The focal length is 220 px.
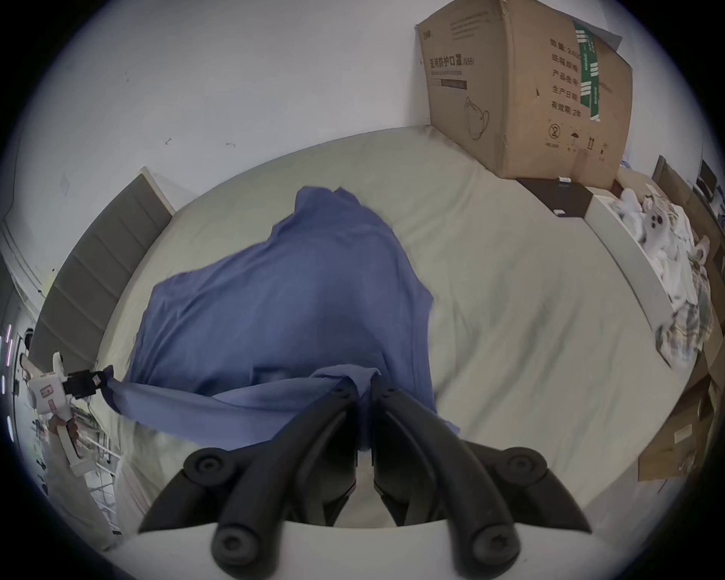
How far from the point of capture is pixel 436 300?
0.835ft

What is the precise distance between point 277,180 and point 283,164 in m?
0.180

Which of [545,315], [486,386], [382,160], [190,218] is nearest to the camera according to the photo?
[486,386]

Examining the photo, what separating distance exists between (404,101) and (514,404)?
3.516 ft

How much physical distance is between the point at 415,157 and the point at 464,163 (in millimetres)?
136

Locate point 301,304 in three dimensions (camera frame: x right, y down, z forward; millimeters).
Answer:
(-83, 20, 285)

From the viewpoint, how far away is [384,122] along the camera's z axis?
2.526 feet

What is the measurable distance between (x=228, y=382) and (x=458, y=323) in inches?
11.84

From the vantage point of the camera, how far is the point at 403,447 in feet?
0.202

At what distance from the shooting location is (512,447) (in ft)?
0.443

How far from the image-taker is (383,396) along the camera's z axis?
0.275 ft

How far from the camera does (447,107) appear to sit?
1.773ft

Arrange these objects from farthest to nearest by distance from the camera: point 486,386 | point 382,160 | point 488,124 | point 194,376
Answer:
point 382,160 > point 488,124 > point 194,376 > point 486,386

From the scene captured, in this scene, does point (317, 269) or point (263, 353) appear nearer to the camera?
point (263, 353)

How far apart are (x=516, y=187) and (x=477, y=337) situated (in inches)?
15.43

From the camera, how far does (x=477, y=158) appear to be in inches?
18.65

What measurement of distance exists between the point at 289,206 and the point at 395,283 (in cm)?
35.6

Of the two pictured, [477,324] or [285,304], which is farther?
[285,304]

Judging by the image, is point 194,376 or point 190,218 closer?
point 194,376

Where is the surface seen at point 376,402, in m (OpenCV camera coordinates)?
(0.006, 0.047, 0.082)

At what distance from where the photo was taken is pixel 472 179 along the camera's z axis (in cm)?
40.7

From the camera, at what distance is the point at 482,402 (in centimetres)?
17.5

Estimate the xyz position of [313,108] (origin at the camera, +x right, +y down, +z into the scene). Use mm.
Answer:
(-210, -782, 696)
